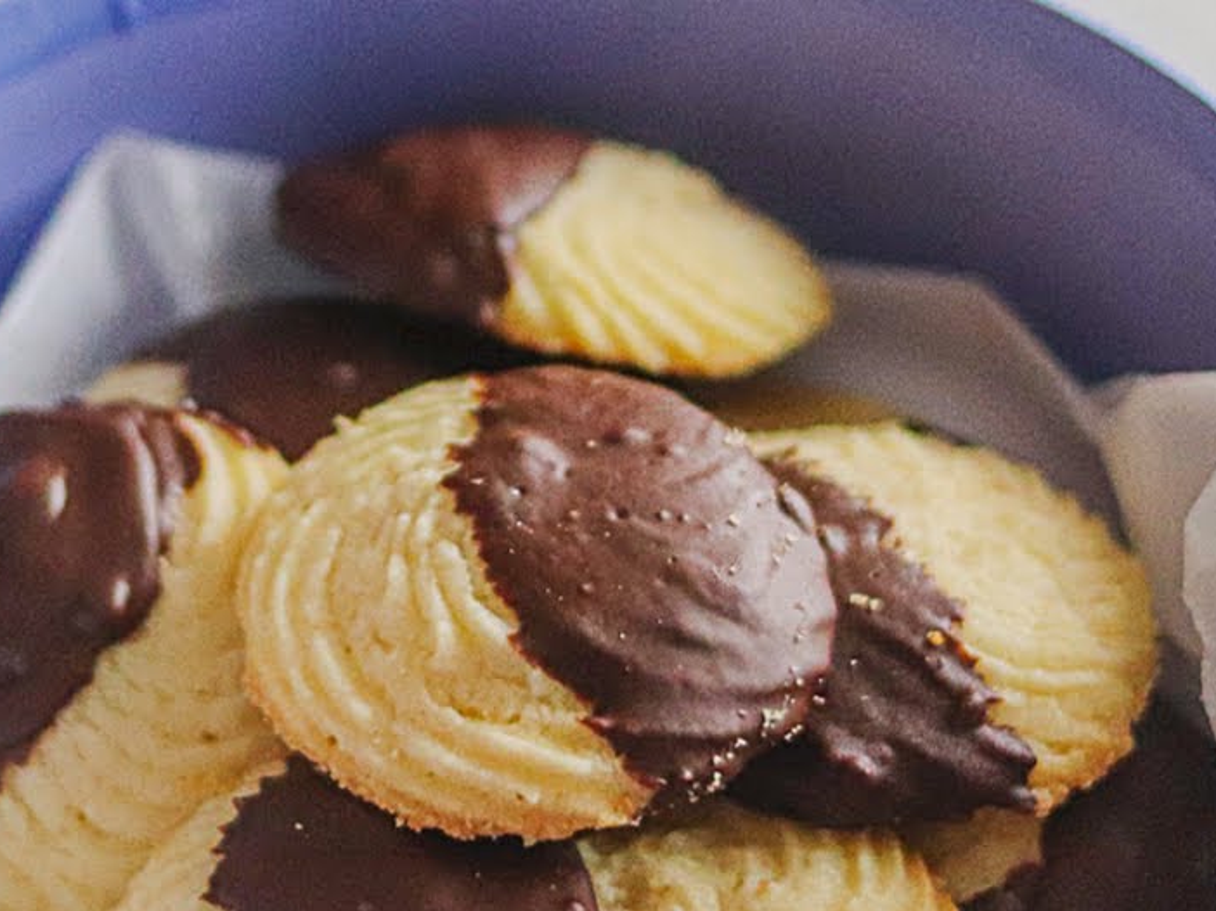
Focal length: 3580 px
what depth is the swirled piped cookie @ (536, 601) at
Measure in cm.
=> 35.1 cm
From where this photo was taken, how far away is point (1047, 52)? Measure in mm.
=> 425 mm
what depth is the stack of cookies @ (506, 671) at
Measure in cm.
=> 35.0 cm
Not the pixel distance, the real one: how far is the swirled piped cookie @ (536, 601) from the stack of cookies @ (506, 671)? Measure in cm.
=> 0.7 cm
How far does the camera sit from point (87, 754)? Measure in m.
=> 0.372 m
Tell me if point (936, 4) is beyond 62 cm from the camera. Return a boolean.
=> False
